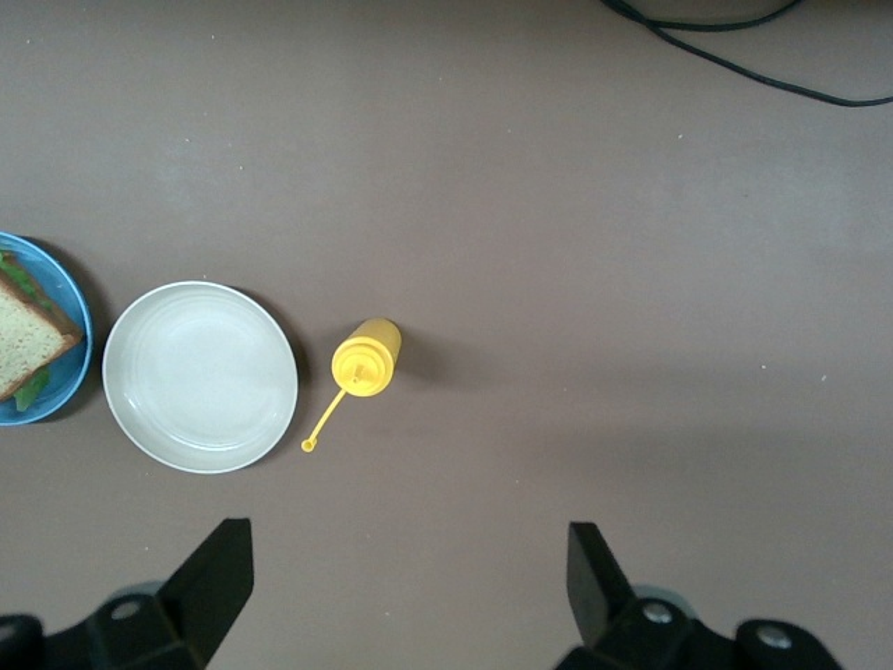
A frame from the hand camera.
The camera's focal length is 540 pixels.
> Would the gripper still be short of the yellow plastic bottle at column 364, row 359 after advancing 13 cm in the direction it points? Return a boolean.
True
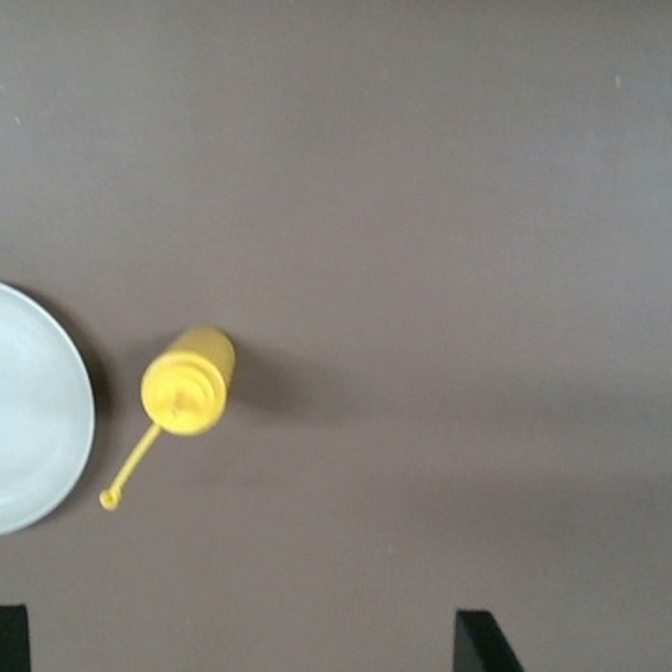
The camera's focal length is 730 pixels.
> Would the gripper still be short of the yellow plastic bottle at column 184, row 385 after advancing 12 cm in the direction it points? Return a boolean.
True
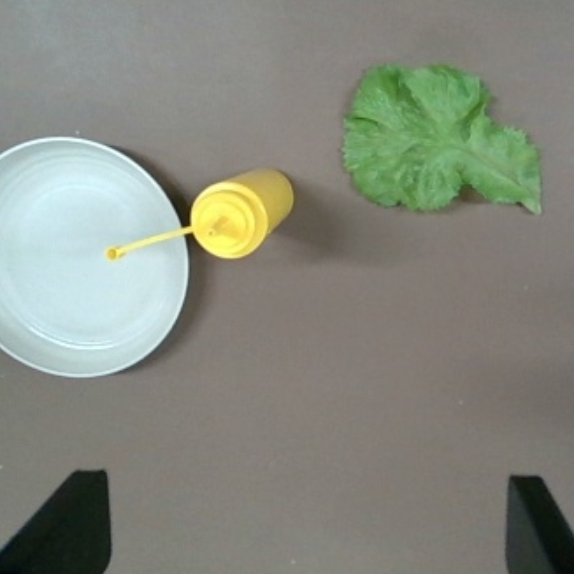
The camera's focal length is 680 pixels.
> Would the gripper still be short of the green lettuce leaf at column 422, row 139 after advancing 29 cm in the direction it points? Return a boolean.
True
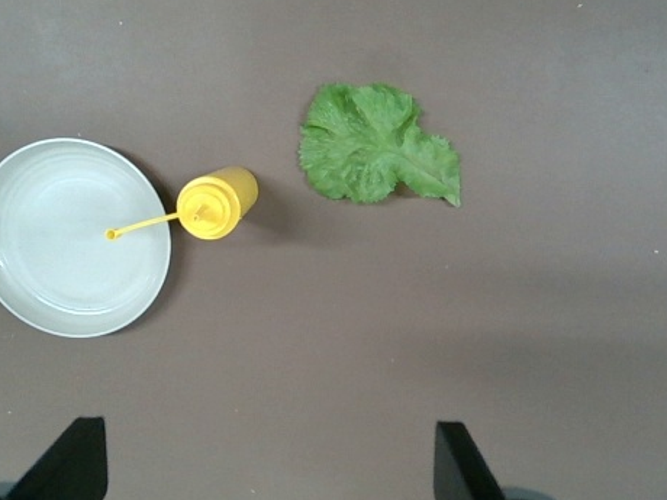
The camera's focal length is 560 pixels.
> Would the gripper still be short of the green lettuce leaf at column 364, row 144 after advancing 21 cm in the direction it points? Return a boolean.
True
